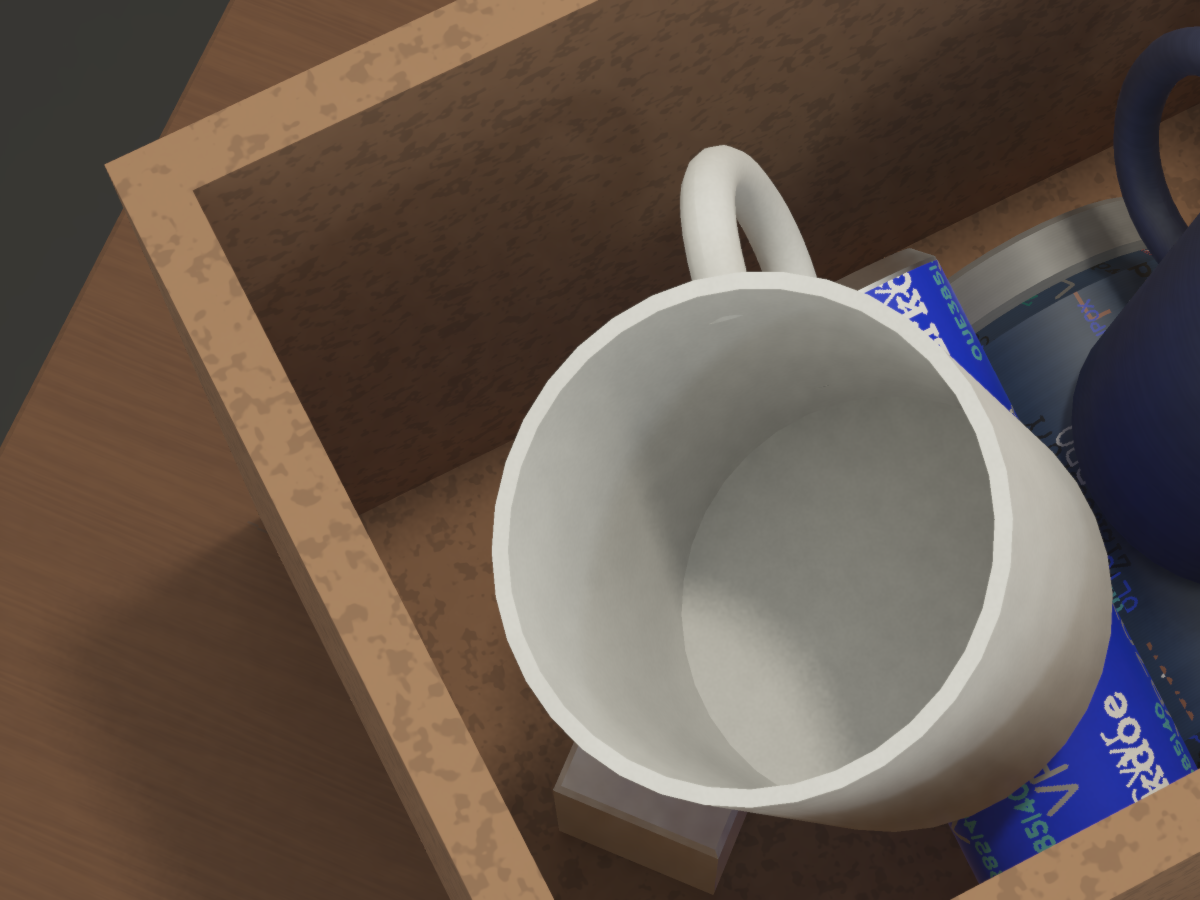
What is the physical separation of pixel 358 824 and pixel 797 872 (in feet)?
0.357

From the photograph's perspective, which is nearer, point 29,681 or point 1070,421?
point 1070,421

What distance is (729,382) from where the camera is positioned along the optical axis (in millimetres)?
544

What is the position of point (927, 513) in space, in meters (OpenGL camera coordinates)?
(0.067, -0.013, -0.574)

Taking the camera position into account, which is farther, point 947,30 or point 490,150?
point 947,30

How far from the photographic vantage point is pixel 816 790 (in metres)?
0.468

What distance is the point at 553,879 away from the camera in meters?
0.691

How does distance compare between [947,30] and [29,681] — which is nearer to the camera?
[947,30]

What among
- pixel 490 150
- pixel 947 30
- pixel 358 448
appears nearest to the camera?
pixel 490 150

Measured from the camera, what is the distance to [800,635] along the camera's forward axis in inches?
22.79

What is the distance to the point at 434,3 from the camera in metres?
0.770

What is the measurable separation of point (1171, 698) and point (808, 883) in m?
0.113

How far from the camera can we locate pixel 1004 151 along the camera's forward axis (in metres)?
0.712

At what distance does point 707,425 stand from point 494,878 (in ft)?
0.398

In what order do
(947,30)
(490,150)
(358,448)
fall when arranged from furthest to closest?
(358,448)
(947,30)
(490,150)

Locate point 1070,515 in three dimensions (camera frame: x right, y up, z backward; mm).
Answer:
(88, -12, -529)

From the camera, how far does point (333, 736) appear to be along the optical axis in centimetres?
70.6

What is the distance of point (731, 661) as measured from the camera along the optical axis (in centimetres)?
58.3

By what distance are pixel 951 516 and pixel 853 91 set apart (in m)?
0.109

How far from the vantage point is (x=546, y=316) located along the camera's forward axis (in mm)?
659

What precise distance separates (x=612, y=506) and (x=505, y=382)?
0.150m

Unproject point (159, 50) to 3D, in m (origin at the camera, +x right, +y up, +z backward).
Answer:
(-0.246, 0.223, -1.581)

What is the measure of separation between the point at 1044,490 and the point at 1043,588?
0.021 metres
